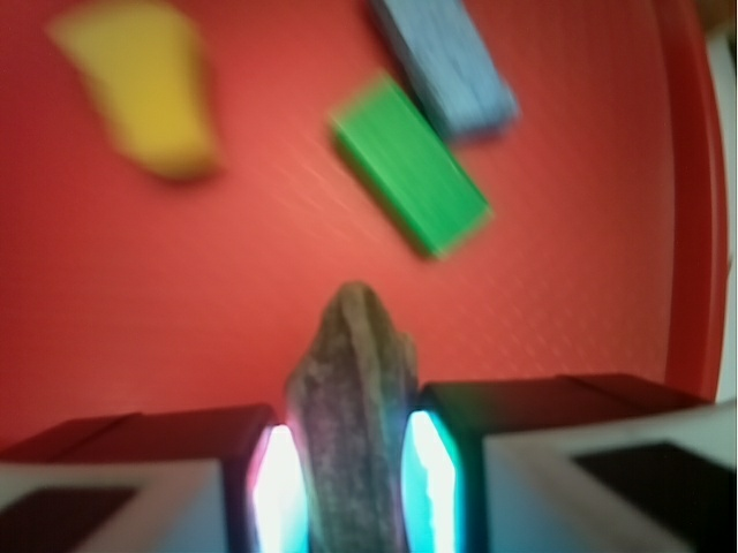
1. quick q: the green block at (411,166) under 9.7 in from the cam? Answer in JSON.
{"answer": true}
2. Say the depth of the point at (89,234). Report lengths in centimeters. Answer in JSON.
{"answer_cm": 14.4}
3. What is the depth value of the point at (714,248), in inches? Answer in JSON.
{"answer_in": 5.8}
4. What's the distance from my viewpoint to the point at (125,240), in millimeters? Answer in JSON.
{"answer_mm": 145}
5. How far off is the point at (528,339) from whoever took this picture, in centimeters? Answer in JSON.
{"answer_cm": 15.6}
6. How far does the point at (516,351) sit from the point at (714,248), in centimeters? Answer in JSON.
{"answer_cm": 9.7}
